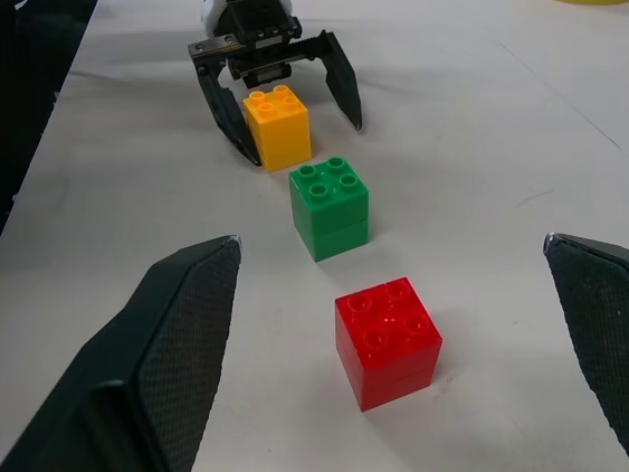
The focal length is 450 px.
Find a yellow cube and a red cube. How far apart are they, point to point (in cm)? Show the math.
Yellow cube: pixel (276, 114), depth ≈ 26.9 cm
Red cube: pixel (388, 340), depth ≈ 16.1 cm
Gap in the image plane ≈ 11.8 cm
Depth gap = 26.9 - 16.1 = 10.8 cm
Straight-line distance = sqrt(gap in the image plane^2 + depth gap^2) = sqrt(11.8^2 + 10.8^2) = 16.0 cm
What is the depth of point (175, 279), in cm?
7.3
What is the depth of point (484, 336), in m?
0.21
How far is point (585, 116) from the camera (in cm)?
34.9
